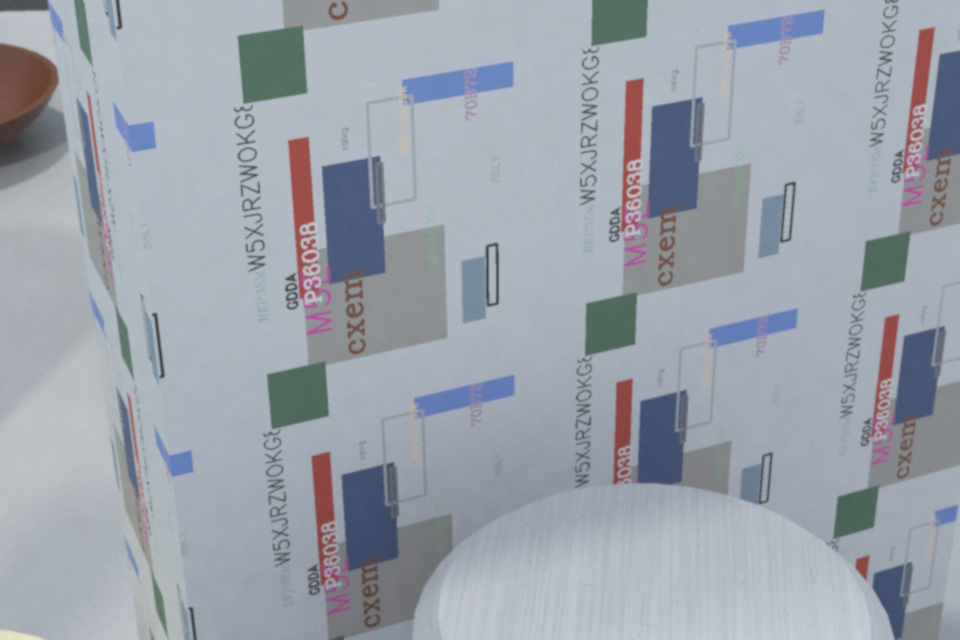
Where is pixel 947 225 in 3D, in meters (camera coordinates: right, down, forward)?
(0.092, -0.019, 0.335)

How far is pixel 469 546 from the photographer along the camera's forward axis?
275mm

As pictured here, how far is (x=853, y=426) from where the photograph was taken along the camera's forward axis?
0.35m

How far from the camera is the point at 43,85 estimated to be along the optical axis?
2.307 feet

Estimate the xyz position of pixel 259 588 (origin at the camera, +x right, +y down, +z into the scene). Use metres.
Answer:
(-0.040, 0.049, 0.308)

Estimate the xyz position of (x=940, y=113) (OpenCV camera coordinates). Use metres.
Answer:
(0.087, -0.039, 0.321)

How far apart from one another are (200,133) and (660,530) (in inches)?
3.84

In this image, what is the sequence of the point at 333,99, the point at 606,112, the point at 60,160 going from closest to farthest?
1. the point at 333,99
2. the point at 606,112
3. the point at 60,160

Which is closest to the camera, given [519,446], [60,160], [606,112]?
[606,112]

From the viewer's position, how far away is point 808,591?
10.38 inches

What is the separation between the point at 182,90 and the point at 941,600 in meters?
0.22

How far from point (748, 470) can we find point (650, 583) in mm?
83

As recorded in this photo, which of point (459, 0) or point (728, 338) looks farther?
point (728, 338)

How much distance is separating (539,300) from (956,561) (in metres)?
0.20

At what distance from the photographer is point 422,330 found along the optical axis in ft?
0.97

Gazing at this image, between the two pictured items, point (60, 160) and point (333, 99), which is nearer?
point (333, 99)

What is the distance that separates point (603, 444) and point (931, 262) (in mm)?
76

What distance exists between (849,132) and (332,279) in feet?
0.33

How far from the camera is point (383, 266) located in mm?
287

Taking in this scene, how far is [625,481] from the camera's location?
1.088 ft

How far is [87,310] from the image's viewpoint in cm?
57.4

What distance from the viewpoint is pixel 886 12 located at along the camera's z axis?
30.5cm

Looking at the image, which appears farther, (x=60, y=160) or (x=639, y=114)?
(x=60, y=160)
